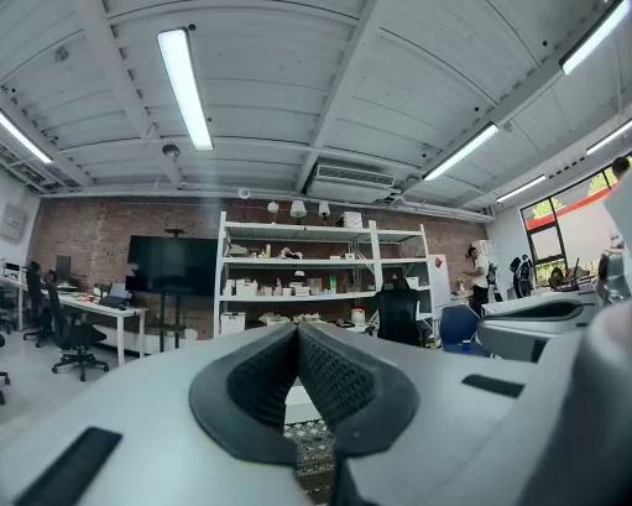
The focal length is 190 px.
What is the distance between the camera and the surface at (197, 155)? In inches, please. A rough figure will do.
82 inches
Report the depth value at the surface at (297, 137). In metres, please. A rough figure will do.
2.05 metres
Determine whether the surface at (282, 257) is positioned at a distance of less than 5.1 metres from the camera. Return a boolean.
true
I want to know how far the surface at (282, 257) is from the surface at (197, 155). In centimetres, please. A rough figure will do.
190 centimetres
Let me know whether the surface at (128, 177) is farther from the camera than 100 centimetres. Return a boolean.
true
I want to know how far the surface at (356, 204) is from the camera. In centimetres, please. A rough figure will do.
323 centimetres
